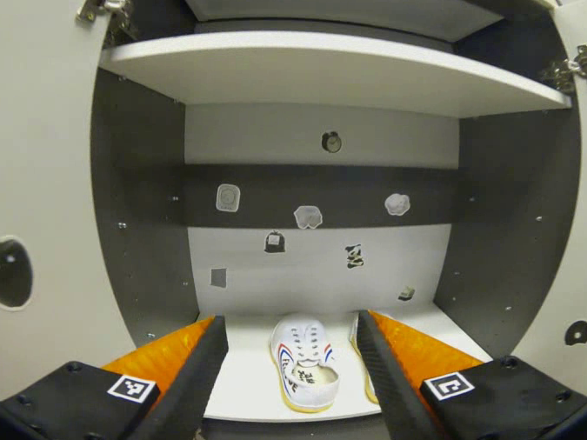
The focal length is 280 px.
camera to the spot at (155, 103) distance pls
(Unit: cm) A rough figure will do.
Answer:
That's 24 centimetres.
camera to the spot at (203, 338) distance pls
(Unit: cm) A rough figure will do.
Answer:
That's 12 centimetres.
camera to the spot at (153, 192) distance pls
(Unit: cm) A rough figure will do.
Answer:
That's 27 centimetres.
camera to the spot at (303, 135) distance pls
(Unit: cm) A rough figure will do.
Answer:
That's 37 centimetres.
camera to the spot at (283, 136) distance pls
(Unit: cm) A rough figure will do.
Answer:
That's 37 centimetres.
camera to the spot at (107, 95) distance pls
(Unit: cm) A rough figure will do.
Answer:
That's 15 centimetres.
